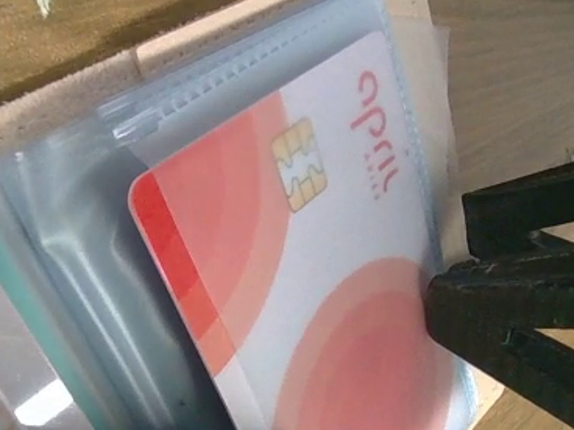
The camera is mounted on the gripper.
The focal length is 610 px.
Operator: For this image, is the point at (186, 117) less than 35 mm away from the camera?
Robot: no
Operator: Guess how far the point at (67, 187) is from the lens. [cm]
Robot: 6.9
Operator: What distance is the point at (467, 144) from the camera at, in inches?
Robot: 5.5
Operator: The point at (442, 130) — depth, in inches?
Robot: 4.8
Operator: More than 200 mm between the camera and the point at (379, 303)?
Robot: no
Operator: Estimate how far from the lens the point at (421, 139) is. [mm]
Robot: 114
